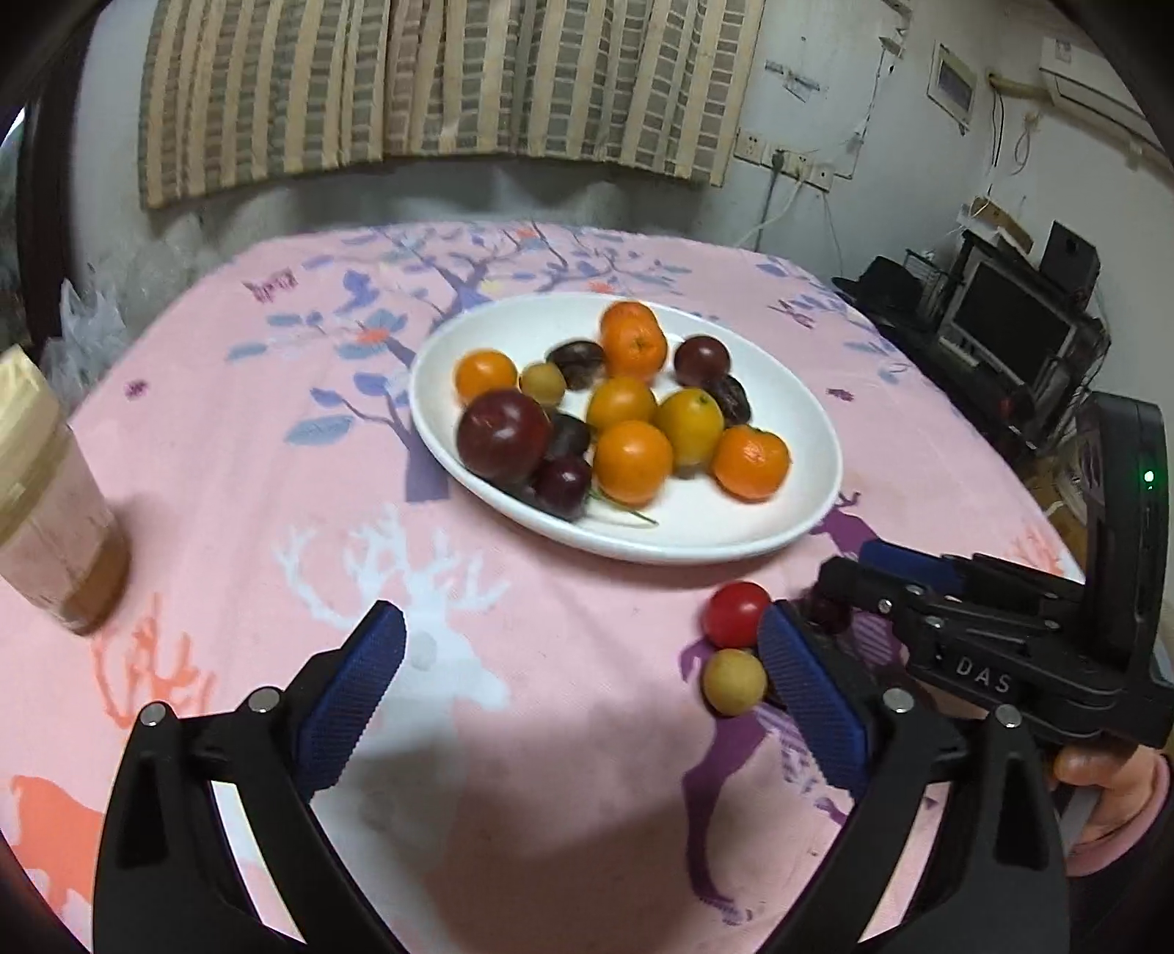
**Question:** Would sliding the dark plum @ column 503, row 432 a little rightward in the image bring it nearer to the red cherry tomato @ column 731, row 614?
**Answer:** yes

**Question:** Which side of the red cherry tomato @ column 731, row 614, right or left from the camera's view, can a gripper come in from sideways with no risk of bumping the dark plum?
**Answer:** right

